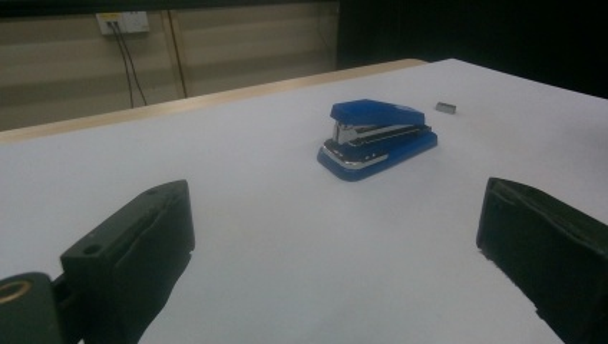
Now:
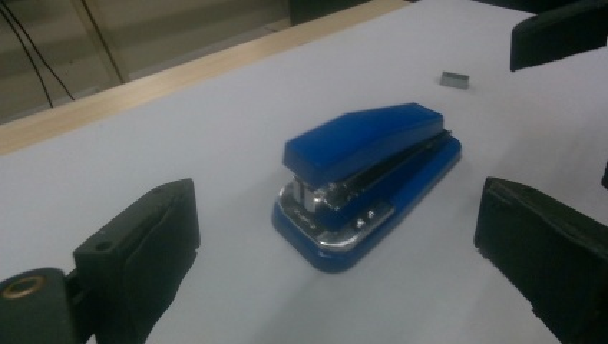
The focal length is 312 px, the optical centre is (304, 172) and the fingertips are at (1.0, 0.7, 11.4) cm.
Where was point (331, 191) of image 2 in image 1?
[353, 137]
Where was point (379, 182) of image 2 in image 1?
[380, 141]
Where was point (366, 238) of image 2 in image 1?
[370, 166]
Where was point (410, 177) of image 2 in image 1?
[401, 145]
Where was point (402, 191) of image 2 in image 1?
[393, 151]
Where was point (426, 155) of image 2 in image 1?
[412, 137]
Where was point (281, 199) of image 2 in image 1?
[324, 143]
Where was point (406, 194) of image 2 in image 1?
[396, 152]
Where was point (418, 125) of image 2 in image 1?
[407, 113]
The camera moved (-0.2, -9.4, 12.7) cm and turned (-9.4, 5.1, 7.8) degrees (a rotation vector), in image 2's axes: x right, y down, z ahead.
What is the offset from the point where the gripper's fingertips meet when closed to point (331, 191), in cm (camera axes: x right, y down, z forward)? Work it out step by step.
In image 1: (353, 137)
Lens distortion: small
Corrected for the turn = (353, 137) rotated by (9.4, -5.1, -7.8) degrees = (317, 80)
Shift in y = 80 - 191 = -111 px
Pixels from centre = 80 - 172 = -92 px
Depth = (focal length · move down - pixels from centre · move ahead) / shift = (312 · (-9.4) - (-92) · 12.7) / (-111) = (-2932.8 - (-1168.4)) / (-111) = -1764.4 / (-111) = 15.9 cm
Right of the camera = (x - centre x) · depth / focal length = (331 - 304) · 15.9 / 312 = 1.4 cm
Down from the camera = (y - centre y) · depth / focal length = (191 - 172) · 15.9 / 312 = 1.0 cm
Offset = (right, down, depth) - fingertips = (1.4, 1.0, 15.9) - (1.0, 0.7, 11.4) = (0.4, 0.3, 4.5) cm
Between the fingers? no
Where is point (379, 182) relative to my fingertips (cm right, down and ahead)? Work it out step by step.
In image 1: (380, 141)
Lens distortion: small
Corrected for the turn = (380, 141) rotated by (9.4, -5.1, -7.8) degrees = (345, 81)
Shift in y = 81 - 182 = -101 px
Pixels from centre = 81 - 172 = -91 px
Depth = (focal length · move down - pixels from centre · move ahead) / shift = (312 · (-9.4) - (-91) · 12.7) / (-101) = (-2932.8 - (-1155.7)) / (-101) = -1777.1 / (-101) = 17.6 cm
Right of the camera = (x - centre x) · depth / focal length = (379 - 304) · 17.6 / 312 = 4.2 cm
Down from the camera = (y - centre y) · depth / focal length = (182 - 172) · 17.6 / 312 = 0.6 cm
Offset = (right, down, depth) - fingertips = (4.2, 0.6, 17.6) - (1.0, 0.7, 11.4) = (3.2, -0.1, 6.2) cm
Between the fingers? no
